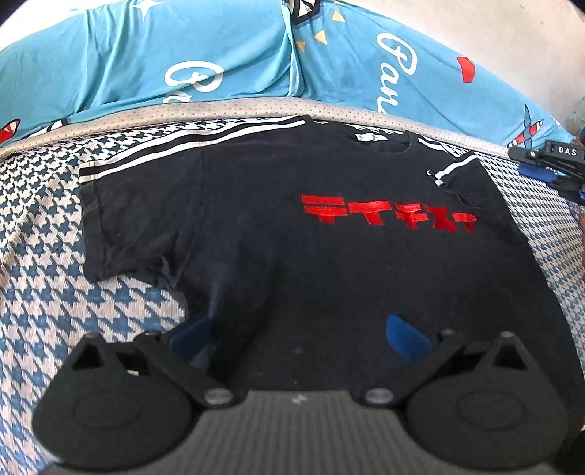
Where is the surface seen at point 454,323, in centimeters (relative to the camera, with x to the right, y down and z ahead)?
(12.8, 5.9, 19.2)

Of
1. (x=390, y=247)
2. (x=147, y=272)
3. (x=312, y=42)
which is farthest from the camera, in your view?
(x=312, y=42)

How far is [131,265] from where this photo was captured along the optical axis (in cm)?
16.4

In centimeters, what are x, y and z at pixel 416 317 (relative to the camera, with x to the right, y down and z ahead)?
(8.9, 5.0, 18.8)

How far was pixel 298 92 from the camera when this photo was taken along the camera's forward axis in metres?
0.320

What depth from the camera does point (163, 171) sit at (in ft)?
0.716

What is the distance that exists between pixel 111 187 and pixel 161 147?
6.7 centimetres

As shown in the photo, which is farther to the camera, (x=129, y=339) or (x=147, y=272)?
(x=147, y=272)

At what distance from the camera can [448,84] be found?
1.193 feet

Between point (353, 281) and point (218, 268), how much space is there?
0.096 m

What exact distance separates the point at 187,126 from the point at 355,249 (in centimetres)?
23.8

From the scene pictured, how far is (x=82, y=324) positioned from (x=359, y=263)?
0.211m

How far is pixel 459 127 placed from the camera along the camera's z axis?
1.387 ft

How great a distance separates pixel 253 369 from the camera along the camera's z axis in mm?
146

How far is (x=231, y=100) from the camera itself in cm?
30.0

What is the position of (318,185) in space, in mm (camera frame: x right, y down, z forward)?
(18, -60, 242)

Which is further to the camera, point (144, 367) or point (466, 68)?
point (466, 68)

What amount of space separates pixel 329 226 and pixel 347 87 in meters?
0.251

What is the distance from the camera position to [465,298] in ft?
0.684

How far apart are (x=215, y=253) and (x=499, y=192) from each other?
37.4cm

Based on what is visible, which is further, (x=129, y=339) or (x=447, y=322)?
(x=447, y=322)

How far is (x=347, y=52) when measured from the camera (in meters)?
0.302

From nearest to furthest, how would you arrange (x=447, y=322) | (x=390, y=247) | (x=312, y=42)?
(x=447, y=322)
(x=390, y=247)
(x=312, y=42)
